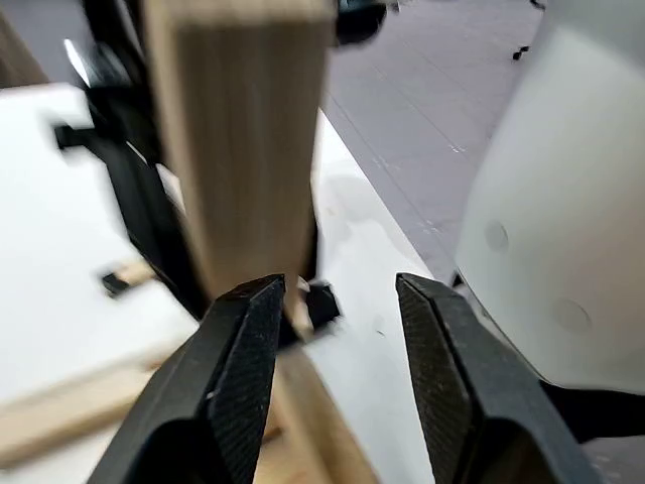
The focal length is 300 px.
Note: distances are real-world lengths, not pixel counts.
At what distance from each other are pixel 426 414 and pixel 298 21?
9.4cm

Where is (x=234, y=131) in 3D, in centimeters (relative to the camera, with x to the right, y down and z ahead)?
(-2.4, -3.3, 7.7)

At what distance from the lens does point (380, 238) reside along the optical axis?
12.53 inches

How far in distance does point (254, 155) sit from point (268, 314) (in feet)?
0.143

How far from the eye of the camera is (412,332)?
8.2 cm

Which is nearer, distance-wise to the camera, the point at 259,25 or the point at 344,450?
the point at 259,25

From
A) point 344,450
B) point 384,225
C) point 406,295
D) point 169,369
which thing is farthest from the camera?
point 384,225

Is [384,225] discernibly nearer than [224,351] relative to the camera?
No

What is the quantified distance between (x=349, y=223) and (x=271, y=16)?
0.855ft

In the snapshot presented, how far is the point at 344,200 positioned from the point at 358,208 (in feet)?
0.061

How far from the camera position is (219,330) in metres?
0.065

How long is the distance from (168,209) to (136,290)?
182mm

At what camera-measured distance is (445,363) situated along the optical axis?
0.061 m

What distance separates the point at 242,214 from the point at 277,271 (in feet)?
0.099

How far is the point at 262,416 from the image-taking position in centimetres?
7.6

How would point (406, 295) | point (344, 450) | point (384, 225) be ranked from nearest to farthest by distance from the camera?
point (406, 295) → point (344, 450) → point (384, 225)

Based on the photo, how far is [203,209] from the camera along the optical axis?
0.087 metres

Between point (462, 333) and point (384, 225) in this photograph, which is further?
point (384, 225)

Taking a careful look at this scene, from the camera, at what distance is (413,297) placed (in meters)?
0.081

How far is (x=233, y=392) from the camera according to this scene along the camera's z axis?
6.0 cm

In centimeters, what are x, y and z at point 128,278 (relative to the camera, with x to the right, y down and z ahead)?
(-16.3, 1.4, 24.7)

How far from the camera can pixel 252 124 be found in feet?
0.256

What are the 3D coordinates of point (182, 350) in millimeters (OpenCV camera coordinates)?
(-30, 18, 63)
